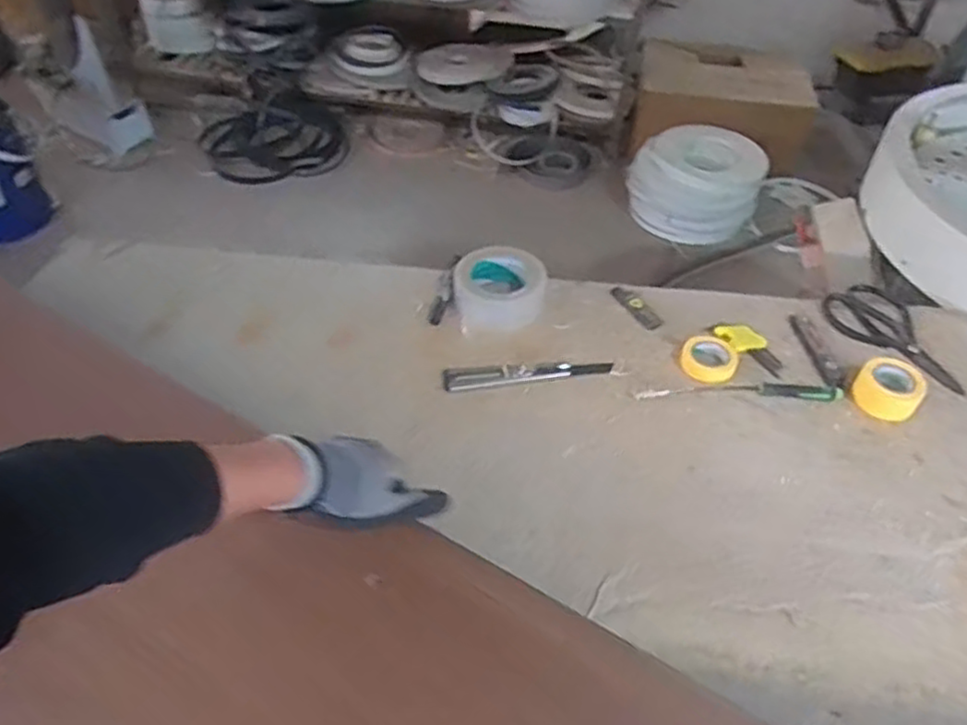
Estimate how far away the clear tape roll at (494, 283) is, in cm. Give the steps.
Edges: (452, 284), (547, 284)
Actual span ≈ 12.0 cm
Span in the image = 547 - 452 = 95 px
Focal length ≈ 730 px
Distance from the camera = focal length * actual span / span in the image = 730 * 12.0 / 95 = 92.2 cm
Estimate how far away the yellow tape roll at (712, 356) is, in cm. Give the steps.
Edges: (677, 359), (740, 359)
Actual span ≈ 7.4 cm
Span in the image = 740 - 677 = 63 px
Distance from the camera = focal length * actual span / span in the image = 730 * 7.4 / 63 = 85.7 cm
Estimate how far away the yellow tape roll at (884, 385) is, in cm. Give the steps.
Edges: (850, 389), (928, 389)
Actual span ≈ 8.7 cm
Span in the image = 928 - 850 = 78 px
Distance from the camera = focal length * actual span / span in the image = 730 * 8.7 / 78 = 81.4 cm
